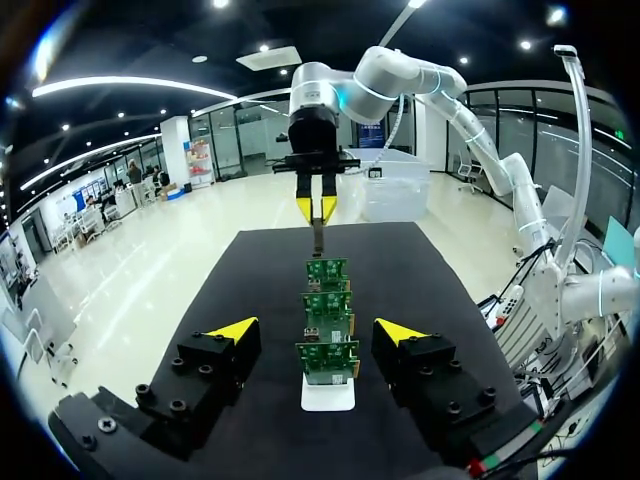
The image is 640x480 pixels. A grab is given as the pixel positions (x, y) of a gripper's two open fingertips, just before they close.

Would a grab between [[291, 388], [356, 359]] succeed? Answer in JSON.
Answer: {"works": false, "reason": "finger_hits_object"}

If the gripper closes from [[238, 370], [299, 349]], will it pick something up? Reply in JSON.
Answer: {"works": false, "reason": "finger_hits_object"}

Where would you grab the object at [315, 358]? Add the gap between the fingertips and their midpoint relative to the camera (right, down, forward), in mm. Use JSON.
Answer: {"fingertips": [[289, 357], [365, 347]], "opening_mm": 86, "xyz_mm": [6, 122, 212]}

